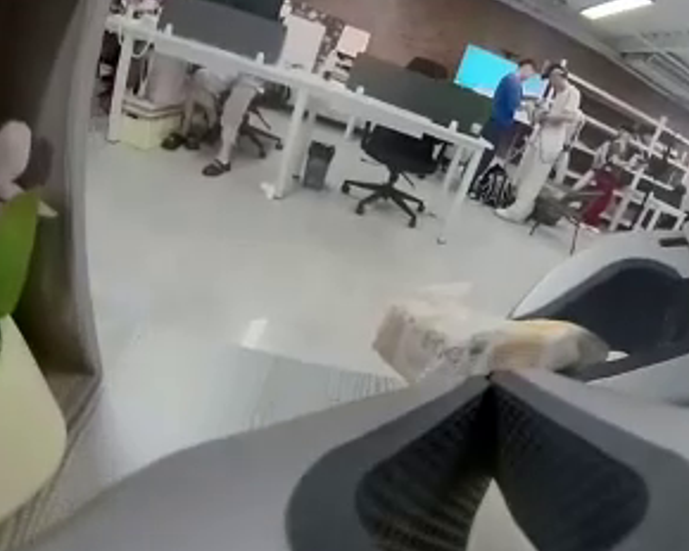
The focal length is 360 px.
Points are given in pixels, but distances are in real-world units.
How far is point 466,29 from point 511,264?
3622 mm

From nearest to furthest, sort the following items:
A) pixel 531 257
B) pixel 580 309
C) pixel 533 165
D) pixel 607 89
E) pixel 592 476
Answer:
1. pixel 592 476
2. pixel 580 309
3. pixel 531 257
4. pixel 533 165
5. pixel 607 89

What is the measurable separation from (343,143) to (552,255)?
7.590ft

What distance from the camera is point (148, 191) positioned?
1.746m

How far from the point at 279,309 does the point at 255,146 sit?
180.2 cm

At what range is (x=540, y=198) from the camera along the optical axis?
3.238m

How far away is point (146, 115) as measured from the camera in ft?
6.320

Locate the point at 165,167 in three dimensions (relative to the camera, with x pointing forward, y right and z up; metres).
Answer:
(1.991, -1.023, 0.553)

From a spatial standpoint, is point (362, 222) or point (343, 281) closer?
point (343, 281)

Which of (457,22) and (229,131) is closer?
(229,131)

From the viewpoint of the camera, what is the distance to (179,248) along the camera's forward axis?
149.2 centimetres

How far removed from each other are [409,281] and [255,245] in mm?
752

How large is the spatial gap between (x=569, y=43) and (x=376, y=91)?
12.641 feet

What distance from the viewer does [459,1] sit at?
3754 mm

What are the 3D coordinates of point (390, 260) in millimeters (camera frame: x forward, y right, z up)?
(1939, 242, 79)

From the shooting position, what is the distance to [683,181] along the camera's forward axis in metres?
3.275

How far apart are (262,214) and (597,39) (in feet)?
16.330

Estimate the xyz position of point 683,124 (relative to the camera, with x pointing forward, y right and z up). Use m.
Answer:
(3.322, 4.793, 2.077)

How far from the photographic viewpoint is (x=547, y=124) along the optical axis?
2.935 meters

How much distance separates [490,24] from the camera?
3.795 metres

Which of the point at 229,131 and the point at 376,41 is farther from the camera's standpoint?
the point at 376,41

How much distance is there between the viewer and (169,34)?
1.693 metres

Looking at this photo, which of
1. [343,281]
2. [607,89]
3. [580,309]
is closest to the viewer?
[580,309]
